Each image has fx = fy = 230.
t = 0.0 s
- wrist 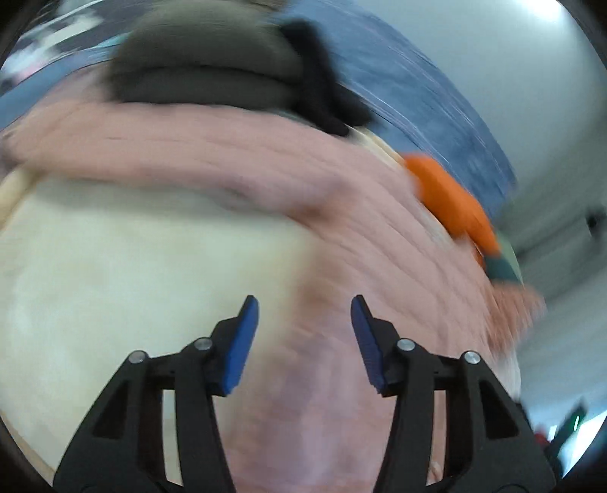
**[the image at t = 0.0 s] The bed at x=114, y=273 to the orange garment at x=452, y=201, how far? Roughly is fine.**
Somewhere around 54 cm.

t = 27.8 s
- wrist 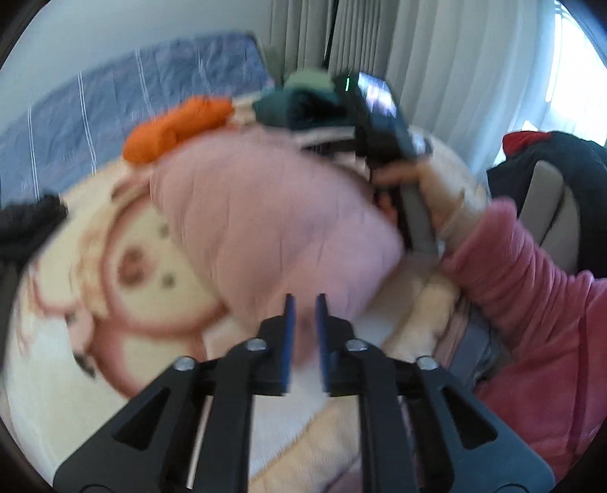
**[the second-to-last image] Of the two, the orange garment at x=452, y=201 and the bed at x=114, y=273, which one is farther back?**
The orange garment is the more distant one.

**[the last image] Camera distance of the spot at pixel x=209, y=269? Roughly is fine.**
Looks like 19 cm.

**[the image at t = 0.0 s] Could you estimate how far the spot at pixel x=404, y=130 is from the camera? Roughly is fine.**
Its depth is about 84 cm.

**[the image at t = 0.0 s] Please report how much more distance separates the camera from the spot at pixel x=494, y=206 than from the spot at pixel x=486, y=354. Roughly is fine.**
Something like 73 cm.

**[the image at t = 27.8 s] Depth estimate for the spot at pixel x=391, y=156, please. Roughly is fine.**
It's 19 cm away.

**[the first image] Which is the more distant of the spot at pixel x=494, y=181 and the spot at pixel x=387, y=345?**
The spot at pixel x=494, y=181 is deeper.

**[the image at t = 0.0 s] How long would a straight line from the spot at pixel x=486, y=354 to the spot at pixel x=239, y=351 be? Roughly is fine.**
Looks like 42 cm.

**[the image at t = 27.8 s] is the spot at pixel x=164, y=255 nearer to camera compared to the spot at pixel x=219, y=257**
No.

